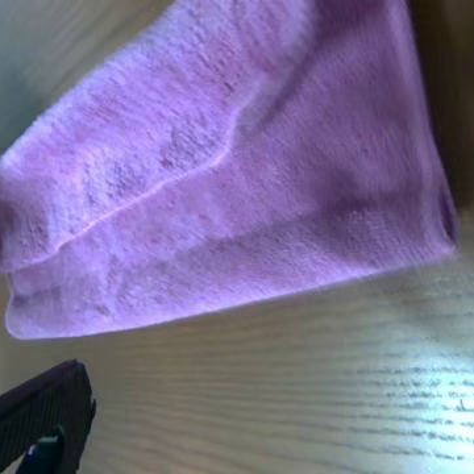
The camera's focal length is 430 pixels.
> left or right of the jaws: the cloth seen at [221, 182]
Left.
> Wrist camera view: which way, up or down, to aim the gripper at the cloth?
Up.
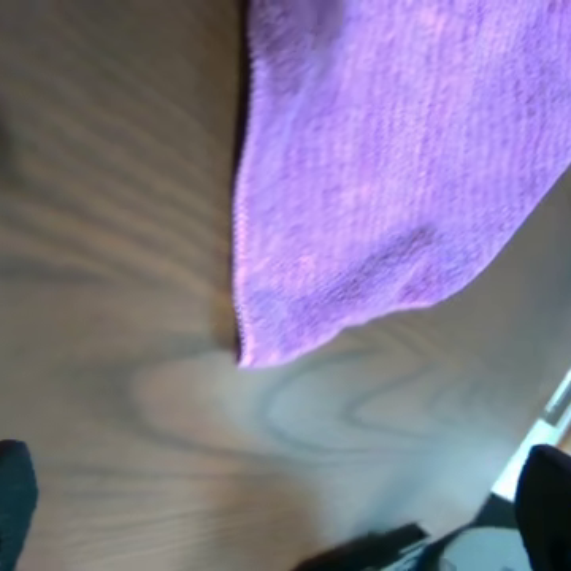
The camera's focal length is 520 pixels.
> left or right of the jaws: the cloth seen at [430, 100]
Right.
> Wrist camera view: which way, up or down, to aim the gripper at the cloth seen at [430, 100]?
Up.
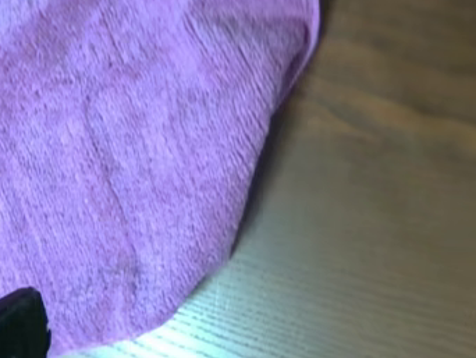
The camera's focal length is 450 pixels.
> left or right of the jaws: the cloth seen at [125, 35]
Left.
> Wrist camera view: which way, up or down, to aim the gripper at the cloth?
Up.
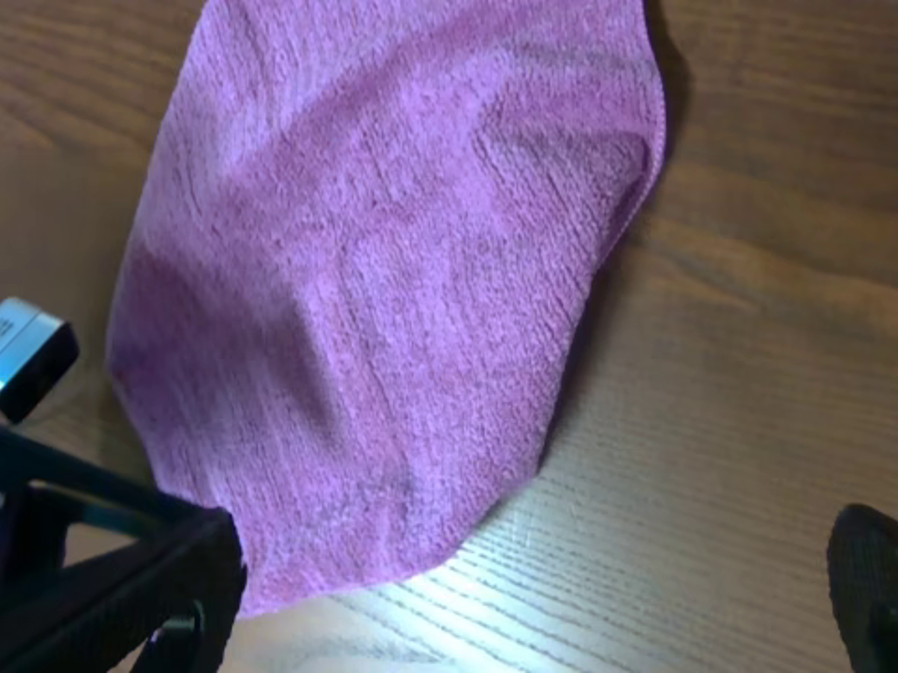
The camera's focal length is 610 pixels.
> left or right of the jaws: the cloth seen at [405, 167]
Left.
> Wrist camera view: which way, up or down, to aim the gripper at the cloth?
Up.
